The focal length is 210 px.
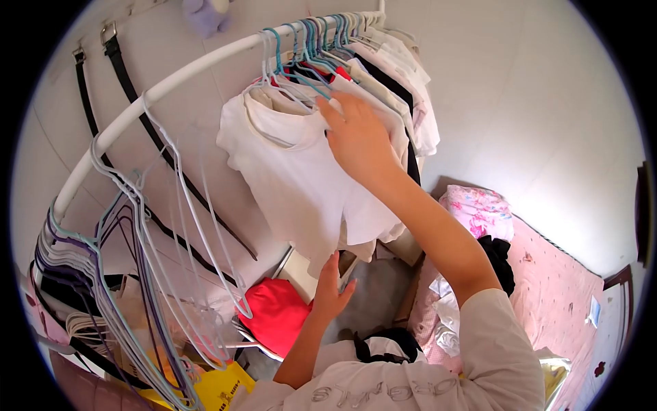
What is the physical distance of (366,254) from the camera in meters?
0.594

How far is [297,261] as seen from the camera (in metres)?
1.145

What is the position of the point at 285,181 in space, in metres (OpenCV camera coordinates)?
(-0.099, -0.072, 0.453)

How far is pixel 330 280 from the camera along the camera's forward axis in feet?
1.319

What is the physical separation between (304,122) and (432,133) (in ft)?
1.369

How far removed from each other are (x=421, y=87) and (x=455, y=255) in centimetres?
45.9

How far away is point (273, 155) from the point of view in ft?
1.353

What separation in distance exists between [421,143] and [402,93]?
0.196 meters

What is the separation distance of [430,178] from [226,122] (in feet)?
3.728

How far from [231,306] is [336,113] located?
3.206 ft

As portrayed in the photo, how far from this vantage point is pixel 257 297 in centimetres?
88.7

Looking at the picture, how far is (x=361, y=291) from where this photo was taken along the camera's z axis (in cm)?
129.2

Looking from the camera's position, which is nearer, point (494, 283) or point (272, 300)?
point (494, 283)

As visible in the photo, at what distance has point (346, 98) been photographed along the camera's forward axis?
23.4 centimetres

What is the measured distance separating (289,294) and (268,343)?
0.268 meters

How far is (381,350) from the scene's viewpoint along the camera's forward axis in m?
0.393

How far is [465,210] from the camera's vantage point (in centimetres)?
86.9

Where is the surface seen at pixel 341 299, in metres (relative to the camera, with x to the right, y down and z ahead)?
(0.021, 0.166, 0.389)

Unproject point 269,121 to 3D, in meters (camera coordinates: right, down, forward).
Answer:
(-0.116, -0.178, 0.364)
